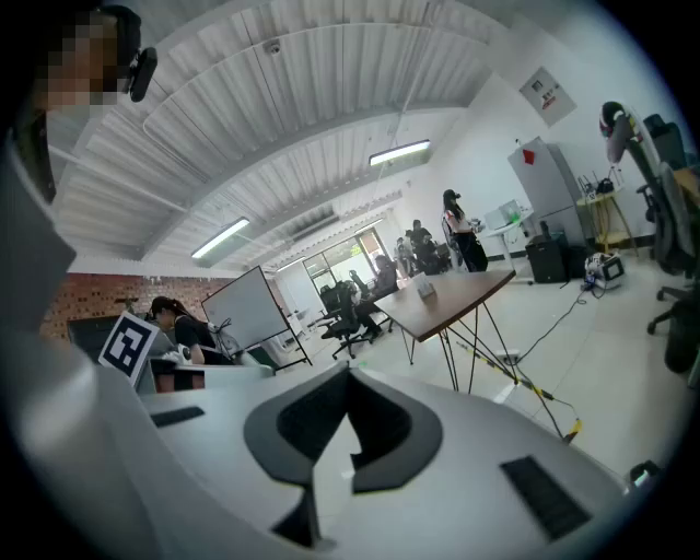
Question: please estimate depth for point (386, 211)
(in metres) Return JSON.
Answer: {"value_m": 4.776}

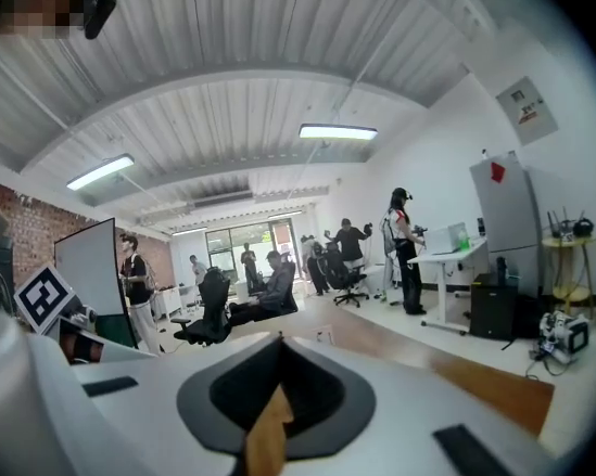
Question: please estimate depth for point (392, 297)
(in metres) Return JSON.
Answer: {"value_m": 2.610}

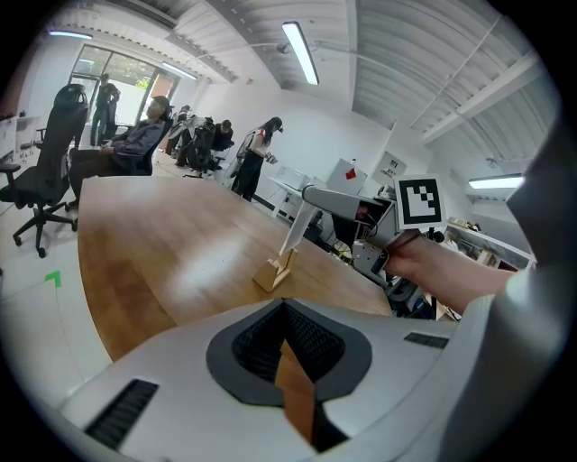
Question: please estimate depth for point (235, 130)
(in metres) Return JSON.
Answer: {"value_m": 2.976}

